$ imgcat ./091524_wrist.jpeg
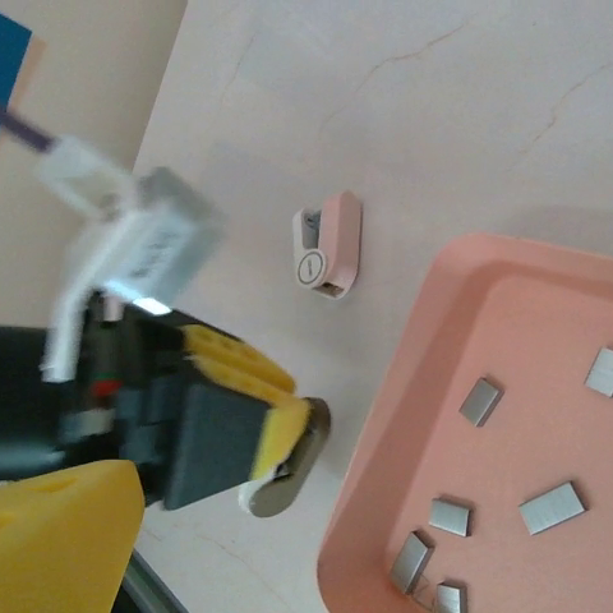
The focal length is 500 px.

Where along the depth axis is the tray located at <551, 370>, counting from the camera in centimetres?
22.3 cm
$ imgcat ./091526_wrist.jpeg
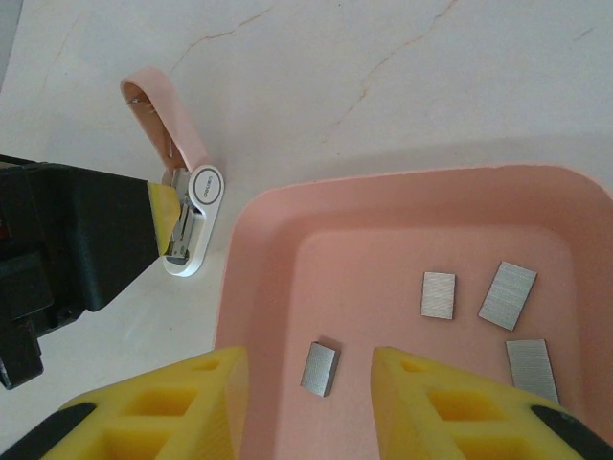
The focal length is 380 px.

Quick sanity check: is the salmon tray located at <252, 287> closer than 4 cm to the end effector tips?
No
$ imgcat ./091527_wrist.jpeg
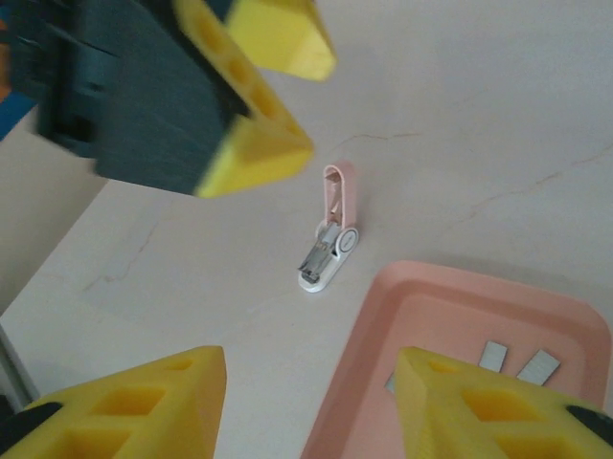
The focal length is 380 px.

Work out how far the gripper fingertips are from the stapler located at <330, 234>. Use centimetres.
23.0 cm
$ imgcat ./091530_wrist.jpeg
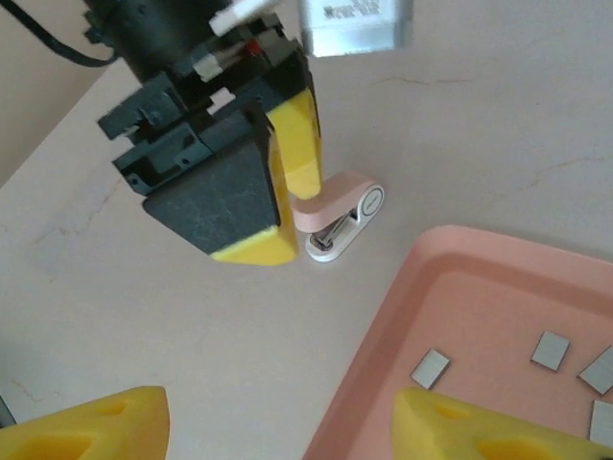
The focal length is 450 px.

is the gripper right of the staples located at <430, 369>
No
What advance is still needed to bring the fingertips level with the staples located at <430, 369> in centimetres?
12.2 cm
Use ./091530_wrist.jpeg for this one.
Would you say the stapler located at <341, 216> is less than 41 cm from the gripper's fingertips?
Yes
